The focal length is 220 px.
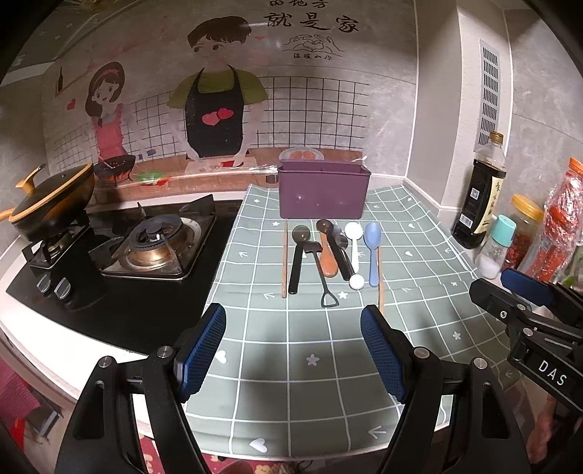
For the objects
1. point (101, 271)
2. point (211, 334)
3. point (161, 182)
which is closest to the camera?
point (211, 334)

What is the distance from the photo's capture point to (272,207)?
0.516 meters

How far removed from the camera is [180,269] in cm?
31.0

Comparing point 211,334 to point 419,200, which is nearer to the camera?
point 211,334

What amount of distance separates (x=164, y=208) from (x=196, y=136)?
0.697ft

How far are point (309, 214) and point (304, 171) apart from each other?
9.5 centimetres

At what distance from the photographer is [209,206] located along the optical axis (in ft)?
1.464

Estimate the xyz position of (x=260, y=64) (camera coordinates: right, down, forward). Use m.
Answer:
(-0.079, -0.448, 0.414)

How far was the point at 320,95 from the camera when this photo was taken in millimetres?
468

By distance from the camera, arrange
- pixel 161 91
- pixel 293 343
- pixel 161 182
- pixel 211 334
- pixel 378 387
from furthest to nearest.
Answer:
1. pixel 161 182
2. pixel 161 91
3. pixel 293 343
4. pixel 378 387
5. pixel 211 334

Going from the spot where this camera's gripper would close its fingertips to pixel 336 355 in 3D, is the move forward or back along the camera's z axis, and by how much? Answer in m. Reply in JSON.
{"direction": "forward", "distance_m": 0.093}

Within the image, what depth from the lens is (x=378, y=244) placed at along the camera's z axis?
1.275ft

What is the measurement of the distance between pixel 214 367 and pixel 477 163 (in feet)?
1.829

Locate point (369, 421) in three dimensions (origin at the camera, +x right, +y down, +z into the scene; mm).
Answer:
(72, 164, 153)

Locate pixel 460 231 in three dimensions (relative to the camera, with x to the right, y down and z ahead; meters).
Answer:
(0.378, -0.033, 0.402)

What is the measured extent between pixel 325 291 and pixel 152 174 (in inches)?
24.07

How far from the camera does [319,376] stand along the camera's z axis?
7.99 inches

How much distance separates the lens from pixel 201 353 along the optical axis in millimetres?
75

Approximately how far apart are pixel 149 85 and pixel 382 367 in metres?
0.739

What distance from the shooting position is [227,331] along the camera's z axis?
0.244m

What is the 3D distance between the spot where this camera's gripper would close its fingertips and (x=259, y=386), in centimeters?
12.6

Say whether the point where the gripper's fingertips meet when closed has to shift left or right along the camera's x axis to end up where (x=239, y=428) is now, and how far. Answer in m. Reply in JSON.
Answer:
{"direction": "left", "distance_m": 0.048}

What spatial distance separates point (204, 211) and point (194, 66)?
0.400 meters

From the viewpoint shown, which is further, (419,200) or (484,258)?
(419,200)

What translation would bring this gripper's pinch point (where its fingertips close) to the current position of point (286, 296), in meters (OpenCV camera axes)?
(-0.008, 0.033, 0.164)

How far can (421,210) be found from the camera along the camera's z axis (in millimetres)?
480

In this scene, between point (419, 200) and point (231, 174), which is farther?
point (231, 174)
